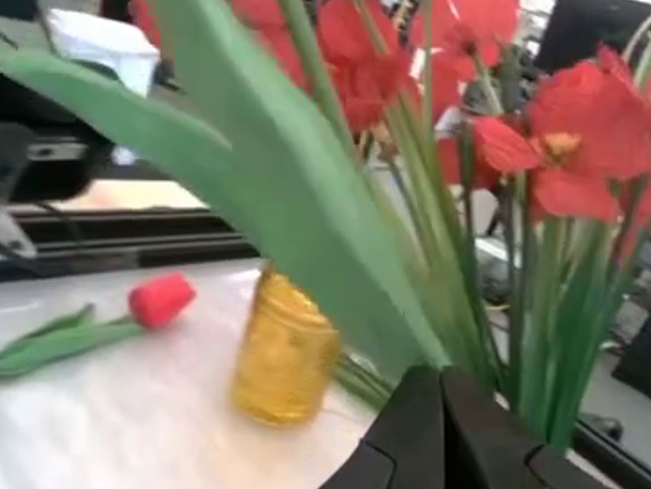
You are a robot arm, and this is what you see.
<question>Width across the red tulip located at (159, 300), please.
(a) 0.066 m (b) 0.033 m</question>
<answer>b</answer>
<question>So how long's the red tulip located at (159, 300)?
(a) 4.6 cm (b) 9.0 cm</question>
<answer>a</answer>
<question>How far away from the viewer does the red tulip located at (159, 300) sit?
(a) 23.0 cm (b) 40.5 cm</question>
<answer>b</answer>
